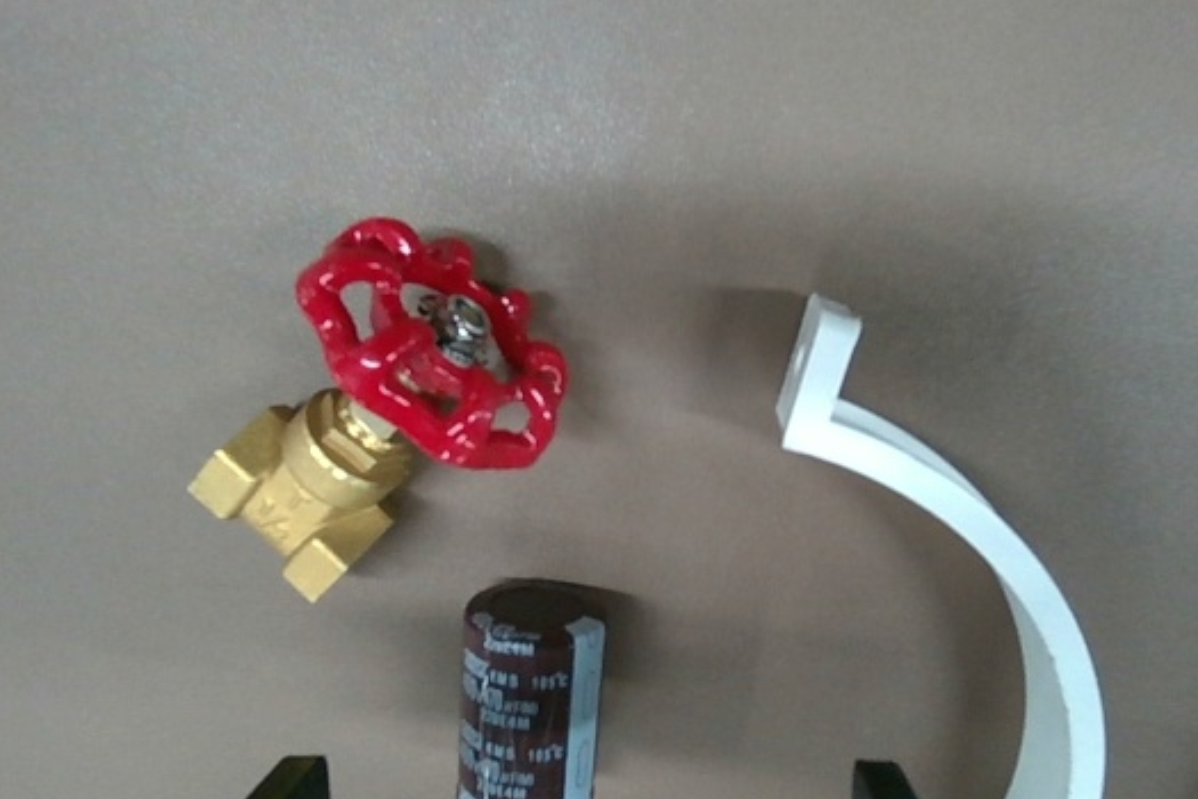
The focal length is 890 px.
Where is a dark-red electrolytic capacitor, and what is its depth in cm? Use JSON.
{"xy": [532, 704], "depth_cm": 17.3}
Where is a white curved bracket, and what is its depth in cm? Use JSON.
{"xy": [1071, 713], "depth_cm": 17.2}
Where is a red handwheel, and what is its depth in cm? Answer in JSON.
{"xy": [423, 361], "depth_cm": 14.1}
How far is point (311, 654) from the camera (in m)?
0.206
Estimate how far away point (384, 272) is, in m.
0.142
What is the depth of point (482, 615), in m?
0.178
